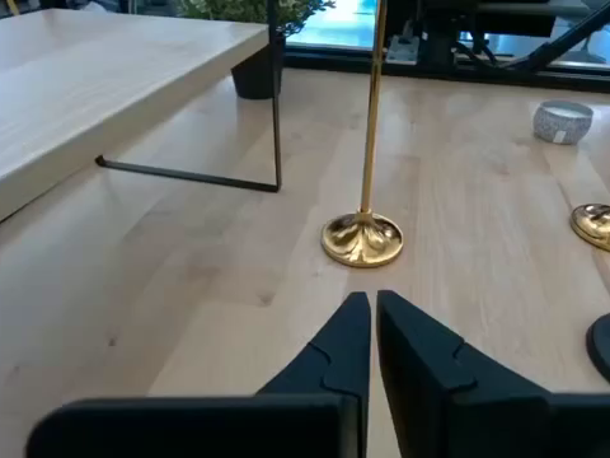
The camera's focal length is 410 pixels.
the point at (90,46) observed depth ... 255 mm
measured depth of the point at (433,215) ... 365 mm
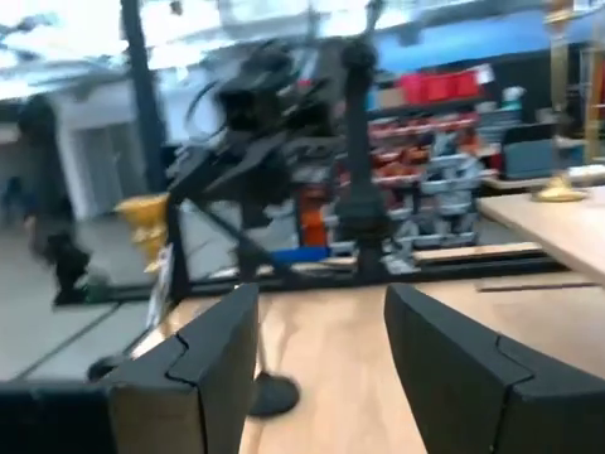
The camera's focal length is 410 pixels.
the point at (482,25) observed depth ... 4399 mm
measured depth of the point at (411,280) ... 724 mm
